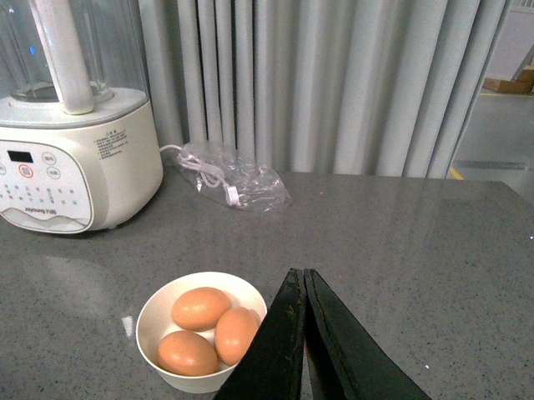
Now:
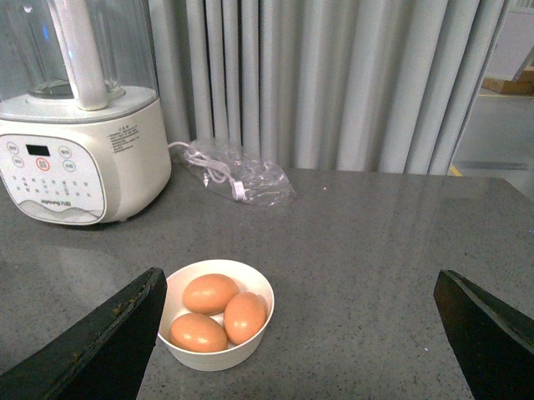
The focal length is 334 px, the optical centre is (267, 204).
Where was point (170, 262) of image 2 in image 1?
[160, 273]
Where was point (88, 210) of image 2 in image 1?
[75, 218]
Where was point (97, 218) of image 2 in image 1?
[84, 227]
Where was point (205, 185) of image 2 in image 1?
[198, 190]
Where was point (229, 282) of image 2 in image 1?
[220, 296]
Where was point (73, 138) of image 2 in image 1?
[57, 144]
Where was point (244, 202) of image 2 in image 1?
[238, 208]
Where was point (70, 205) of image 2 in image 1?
[56, 213]
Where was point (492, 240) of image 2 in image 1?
[493, 247]
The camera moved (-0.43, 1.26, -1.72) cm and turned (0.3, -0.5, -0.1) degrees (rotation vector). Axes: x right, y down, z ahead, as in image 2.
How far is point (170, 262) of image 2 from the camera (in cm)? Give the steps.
Match in image 1: (160, 273)
Lens distortion: small
Corrected for the turn = (160, 273) rotated by (-0.3, 0.5, 0.1) degrees = (163, 274)
Parallax in y = 274 - 262 = 12 px
Pixels from centre = 274 - 204 = 70 px
Depth = (focal length × move down - pixels from centre × move ahead) / parallax = (334 × 1.26 - 70 × (-1.72)) / 12 = (420.84 - (-120.4)) / 12 = 541.24 / 12 = 45.1 cm
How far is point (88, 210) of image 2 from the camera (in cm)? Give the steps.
Match in image 1: (75, 218)
Lens distortion: small
Corrected for the turn = (75, 218) rotated by (-0.3, 0.5, 0.1) degrees = (79, 219)
Parallax in x = 79 - 88 = -9 px, too small to triangulate
Estimated depth ≈ 46.0 cm
